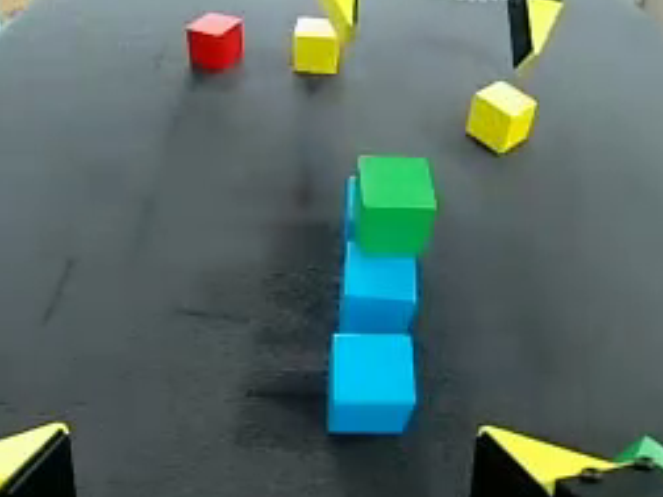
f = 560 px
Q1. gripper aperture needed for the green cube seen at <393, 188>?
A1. 3.1 cm, roughly.

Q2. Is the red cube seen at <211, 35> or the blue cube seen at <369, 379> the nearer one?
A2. That would be the blue cube.

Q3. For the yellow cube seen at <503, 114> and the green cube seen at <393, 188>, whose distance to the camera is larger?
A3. My answer is the yellow cube.

